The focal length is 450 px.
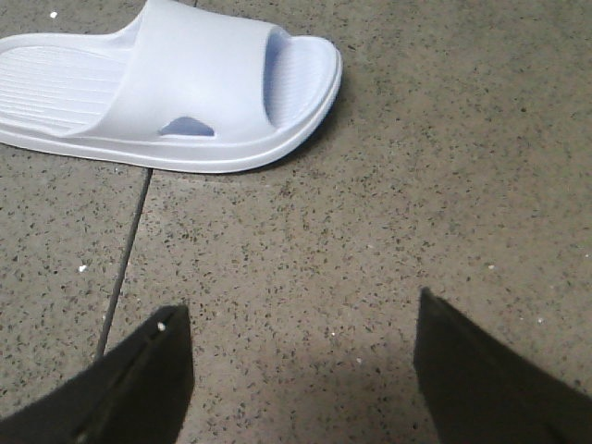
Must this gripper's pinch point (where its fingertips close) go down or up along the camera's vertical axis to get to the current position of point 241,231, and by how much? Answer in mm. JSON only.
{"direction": "up", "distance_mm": 20}

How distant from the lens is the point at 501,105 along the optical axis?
302mm

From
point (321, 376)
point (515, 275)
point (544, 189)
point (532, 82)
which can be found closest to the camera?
point (321, 376)

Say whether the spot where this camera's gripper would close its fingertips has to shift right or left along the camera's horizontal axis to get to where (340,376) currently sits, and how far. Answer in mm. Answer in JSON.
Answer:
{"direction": "right", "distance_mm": 20}

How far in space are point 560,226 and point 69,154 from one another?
0.954ft

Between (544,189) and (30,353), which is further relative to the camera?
(544,189)

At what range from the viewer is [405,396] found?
215mm

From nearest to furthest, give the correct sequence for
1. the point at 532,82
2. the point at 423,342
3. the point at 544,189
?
1. the point at 423,342
2. the point at 544,189
3. the point at 532,82

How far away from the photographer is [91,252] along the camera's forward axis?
25.4 cm

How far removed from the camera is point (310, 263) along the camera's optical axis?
9.79 inches

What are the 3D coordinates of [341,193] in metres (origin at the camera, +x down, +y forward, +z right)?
(-0.010, 0.271, 0.029)

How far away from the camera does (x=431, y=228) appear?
25.8cm

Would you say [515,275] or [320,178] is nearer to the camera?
[515,275]

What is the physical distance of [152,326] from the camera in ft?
0.327

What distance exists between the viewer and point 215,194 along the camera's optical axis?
27.3cm

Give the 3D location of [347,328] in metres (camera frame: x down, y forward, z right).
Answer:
(0.059, 0.231, 0.027)

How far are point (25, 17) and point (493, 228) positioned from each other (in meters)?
0.371

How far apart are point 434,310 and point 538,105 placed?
0.254 m

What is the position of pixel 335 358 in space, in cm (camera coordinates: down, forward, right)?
(7.2, 22.4, 2.1)

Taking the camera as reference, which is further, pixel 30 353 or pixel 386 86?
pixel 386 86

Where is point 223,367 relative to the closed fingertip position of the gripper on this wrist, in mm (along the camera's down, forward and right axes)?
(44, 106, -37)

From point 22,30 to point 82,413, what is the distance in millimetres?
368

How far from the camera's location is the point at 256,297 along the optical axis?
0.240m

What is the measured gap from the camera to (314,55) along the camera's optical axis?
0.290 m

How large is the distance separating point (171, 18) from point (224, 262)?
14.4 centimetres

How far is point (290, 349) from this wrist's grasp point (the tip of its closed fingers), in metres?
0.115

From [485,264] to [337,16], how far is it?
8.56 inches
